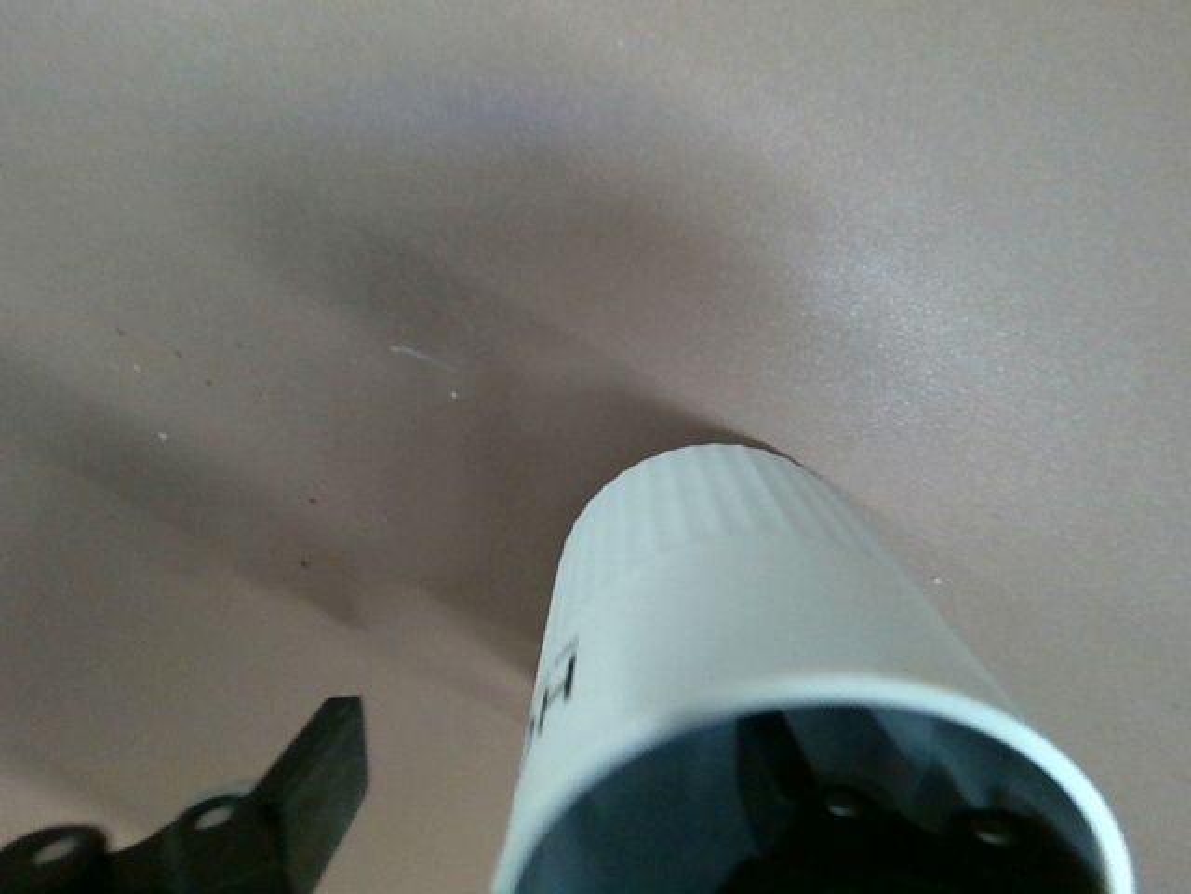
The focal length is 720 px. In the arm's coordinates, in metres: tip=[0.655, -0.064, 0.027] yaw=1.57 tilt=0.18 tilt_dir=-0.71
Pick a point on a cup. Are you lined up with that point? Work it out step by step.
Cup: at (782, 690)
Spot straight below the gripper: (569, 653)
Error right in the image ≈ 0.041 m
Error up in the image ≈ 0.045 m (measured parallel to the ground, though from here the point appears below the landing spot)
Image right, in the arm's axes = (cos(yaw), sin(yaw)) = (cos(1.57), sin(1.57)) = (0.001, 1.000)
Image up, in the arm's axes = (-sin(yaw), cos(yaw)) = (-1.000, 0.001)
Move = error right · image right + error up · image up = 0.041 · (0.001, 1.000) + 0.045 · (-1.000, 0.001) = (-0.045, 0.041) m
Goal = tip + move = (0.655, -0.064) + (-0.045, 0.041) = (0.610, -0.023) m
Length of the move = √((-0.045)² + 0.041²) = 0.061 m
Lined up (within 0.02 m)? 0.061 ≥ 0.02, so no
